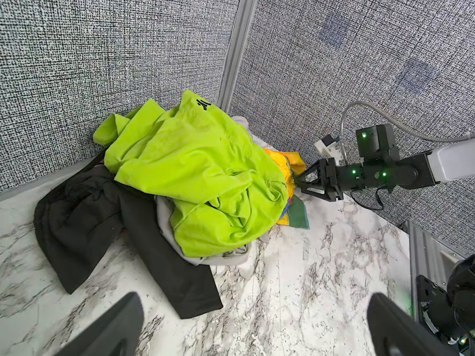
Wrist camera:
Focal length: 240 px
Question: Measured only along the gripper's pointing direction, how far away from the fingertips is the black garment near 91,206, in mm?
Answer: About 228 mm.

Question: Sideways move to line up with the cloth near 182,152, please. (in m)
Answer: Left 0.113 m.

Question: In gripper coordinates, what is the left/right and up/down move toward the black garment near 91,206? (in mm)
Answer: Left 234 mm / down 113 mm.

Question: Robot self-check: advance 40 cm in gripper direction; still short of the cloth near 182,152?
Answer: No.

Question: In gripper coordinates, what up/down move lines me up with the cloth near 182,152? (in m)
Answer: Down 0.066 m.

